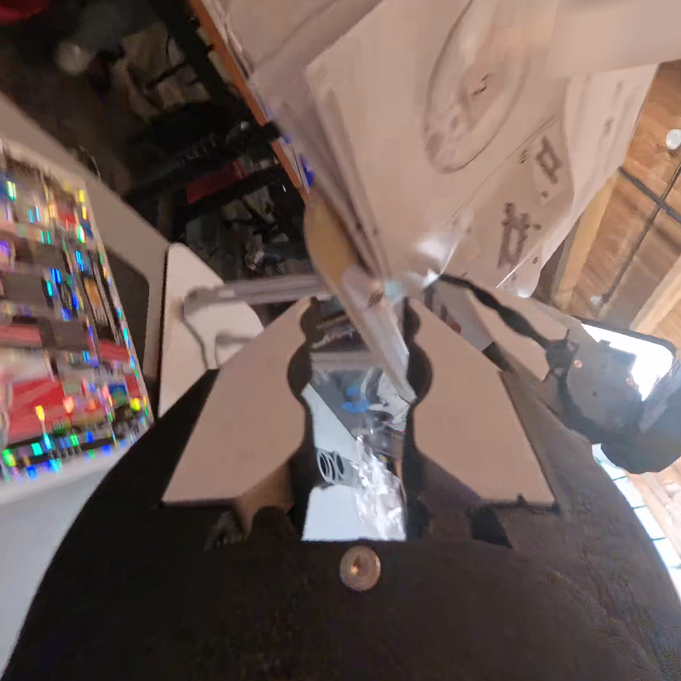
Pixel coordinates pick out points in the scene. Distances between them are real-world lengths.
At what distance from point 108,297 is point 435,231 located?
22.0 centimetres

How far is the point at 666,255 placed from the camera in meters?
3.029

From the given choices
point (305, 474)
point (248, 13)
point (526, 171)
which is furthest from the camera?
point (526, 171)

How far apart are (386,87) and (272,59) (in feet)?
0.142

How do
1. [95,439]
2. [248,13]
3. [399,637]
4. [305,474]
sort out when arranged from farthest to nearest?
[95,439]
[248,13]
[305,474]
[399,637]

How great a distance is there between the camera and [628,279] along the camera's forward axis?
363.3 cm

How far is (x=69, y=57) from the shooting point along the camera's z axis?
1418mm

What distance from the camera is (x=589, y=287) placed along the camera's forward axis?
441.0cm

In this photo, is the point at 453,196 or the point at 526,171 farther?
the point at 526,171

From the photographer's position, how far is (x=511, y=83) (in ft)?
0.575

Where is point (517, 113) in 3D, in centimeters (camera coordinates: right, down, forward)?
(10.6, -13.5, 19.6)

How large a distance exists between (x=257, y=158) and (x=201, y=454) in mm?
1548

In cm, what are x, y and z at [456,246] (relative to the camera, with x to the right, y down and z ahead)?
(8.7, -6.8, 24.6)

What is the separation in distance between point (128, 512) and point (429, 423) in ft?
0.198

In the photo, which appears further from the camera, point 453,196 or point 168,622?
point 453,196

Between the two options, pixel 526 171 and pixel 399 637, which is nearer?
pixel 399 637

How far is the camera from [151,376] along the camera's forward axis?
0.250 meters

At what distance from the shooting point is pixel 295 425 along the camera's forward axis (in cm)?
7.9

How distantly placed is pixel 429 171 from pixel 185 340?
0.228 m

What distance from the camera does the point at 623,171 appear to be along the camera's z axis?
9.637 ft

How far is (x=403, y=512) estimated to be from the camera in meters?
0.716

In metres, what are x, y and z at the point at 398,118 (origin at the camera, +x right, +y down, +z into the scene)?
(0.026, -0.094, 0.143)
